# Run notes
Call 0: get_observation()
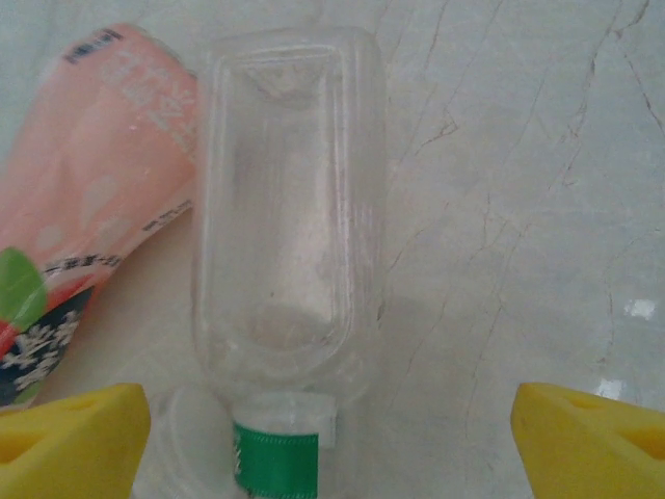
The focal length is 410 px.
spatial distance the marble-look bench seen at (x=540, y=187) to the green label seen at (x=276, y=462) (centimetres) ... 13.7
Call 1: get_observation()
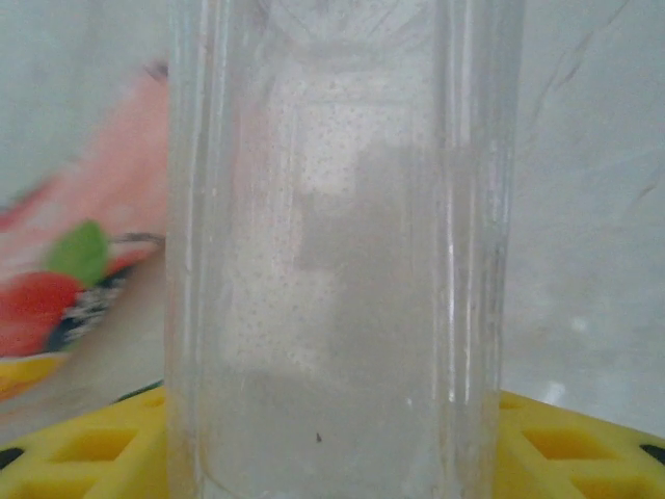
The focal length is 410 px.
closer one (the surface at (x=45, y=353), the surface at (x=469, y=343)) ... surface at (x=45, y=353)
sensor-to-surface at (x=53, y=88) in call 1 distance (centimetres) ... 22.7
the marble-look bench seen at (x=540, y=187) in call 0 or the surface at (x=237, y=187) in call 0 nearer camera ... surface at (x=237, y=187) in call 0
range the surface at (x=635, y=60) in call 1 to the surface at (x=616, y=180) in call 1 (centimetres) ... 7.0
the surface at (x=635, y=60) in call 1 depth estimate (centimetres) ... 21.4
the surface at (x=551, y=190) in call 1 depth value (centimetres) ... 20.0
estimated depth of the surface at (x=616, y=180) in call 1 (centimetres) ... 20.0
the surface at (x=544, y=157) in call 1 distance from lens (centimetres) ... 20.4
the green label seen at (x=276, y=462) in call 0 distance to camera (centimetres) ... 11.4
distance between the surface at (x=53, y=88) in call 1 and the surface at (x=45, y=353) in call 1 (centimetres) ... 15.6
